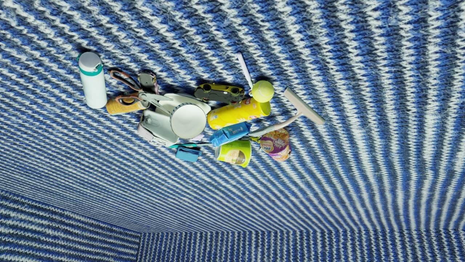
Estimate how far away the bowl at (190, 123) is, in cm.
107.2
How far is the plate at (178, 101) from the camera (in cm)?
112.0
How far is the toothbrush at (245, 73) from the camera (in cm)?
95.6
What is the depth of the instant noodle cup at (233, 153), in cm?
131.9
